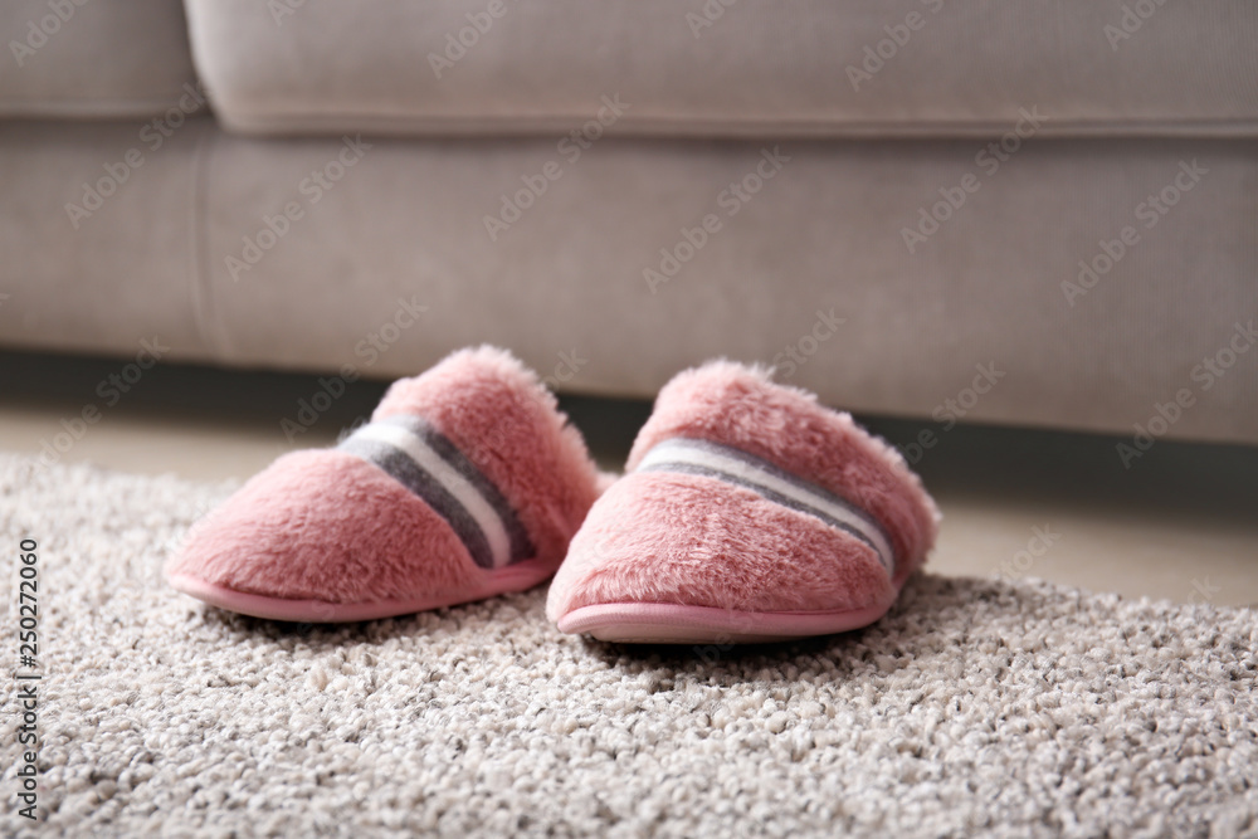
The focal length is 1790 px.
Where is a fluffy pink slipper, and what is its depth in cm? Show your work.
Pixel: (404, 506)
Endpoints: (178, 589), (581, 442)
Size in pixels = √((581 − 178)² + (589 − 442)²) = 429 px
True size ≈ 20.5 cm
Depth = focal length × true size / size in pixels = 1790 × 20.5 / 429 = 85.5 cm
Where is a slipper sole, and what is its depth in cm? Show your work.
Pixel: (349, 611)
Endpoints: (175, 589), (552, 570)
Size in pixels = √((552 − 175)² + (589 − 570)²) = 377 px
True size ≈ 17.1 cm
Depth = focal length × true size / size in pixels = 1790 × 17.1 / 377 = 81.2 cm
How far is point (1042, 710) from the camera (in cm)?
72.7
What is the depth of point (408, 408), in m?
0.88
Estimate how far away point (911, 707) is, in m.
0.73
